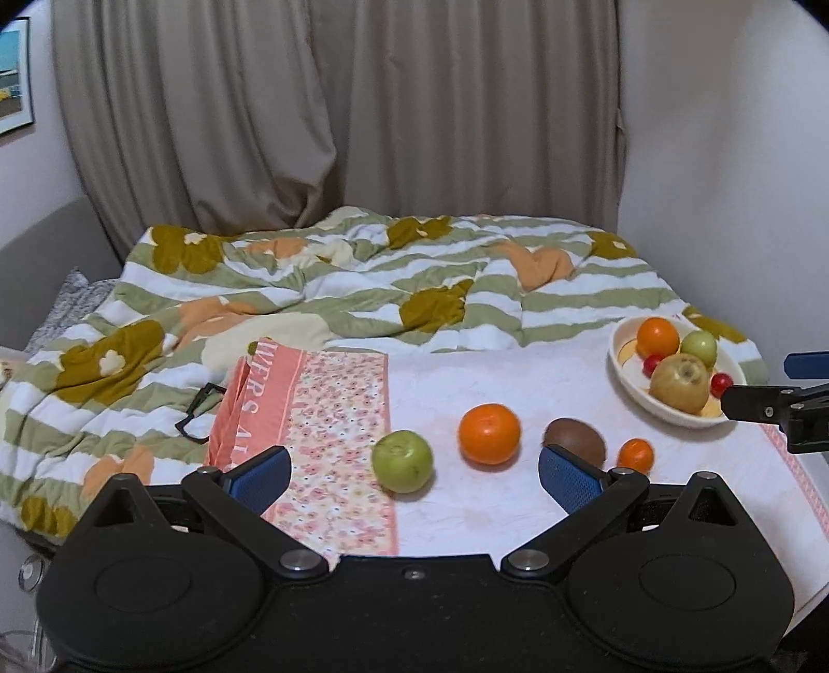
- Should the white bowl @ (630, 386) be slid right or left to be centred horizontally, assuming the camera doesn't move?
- Left.
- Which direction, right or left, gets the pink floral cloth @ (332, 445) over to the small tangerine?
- Right.
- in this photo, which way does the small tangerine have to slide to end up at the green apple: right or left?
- Left.
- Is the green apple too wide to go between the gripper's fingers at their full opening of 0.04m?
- Yes.
